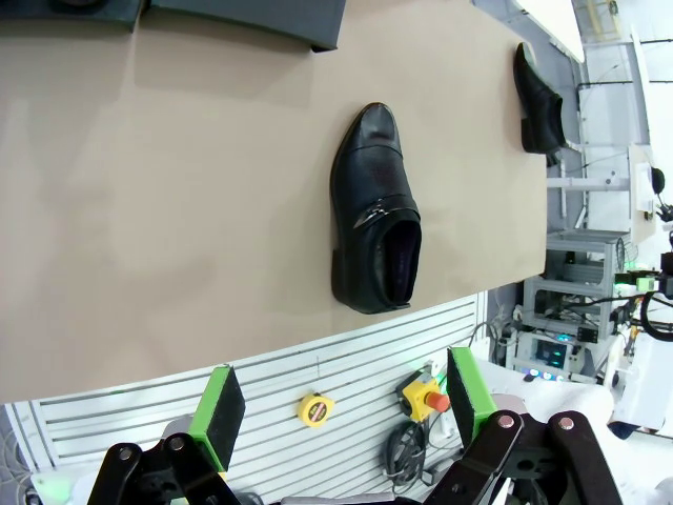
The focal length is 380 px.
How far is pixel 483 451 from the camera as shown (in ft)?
0.276

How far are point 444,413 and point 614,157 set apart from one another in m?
3.203

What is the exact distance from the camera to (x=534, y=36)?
254.0cm

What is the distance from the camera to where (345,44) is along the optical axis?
46.8cm

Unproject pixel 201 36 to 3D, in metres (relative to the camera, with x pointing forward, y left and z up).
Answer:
(0.356, 0.152, 0.246)

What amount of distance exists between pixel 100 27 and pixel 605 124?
3.847 m

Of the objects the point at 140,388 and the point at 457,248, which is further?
the point at 457,248

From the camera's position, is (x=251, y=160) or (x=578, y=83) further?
(x=578, y=83)

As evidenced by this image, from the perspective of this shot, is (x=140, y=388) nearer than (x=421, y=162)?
Yes

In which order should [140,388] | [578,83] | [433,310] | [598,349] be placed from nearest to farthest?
1. [140,388]
2. [433,310]
3. [598,349]
4. [578,83]

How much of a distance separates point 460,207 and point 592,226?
137.32 inches

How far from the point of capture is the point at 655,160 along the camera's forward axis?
240.7 centimetres

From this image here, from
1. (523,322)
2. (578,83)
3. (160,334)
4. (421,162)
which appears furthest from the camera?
(578,83)

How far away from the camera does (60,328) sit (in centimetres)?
30.4

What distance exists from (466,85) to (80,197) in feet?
2.085

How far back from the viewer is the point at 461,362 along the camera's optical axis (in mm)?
125

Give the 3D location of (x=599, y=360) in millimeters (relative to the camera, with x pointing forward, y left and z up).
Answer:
(2133, -1793, -695)

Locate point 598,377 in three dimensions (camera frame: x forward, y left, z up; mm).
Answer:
(2175, -1840, -835)

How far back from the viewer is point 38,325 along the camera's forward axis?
0.289 metres

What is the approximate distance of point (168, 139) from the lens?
1.164ft

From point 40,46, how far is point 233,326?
37.9cm

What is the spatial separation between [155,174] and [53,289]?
0.514 ft

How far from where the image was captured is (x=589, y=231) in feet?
8.784
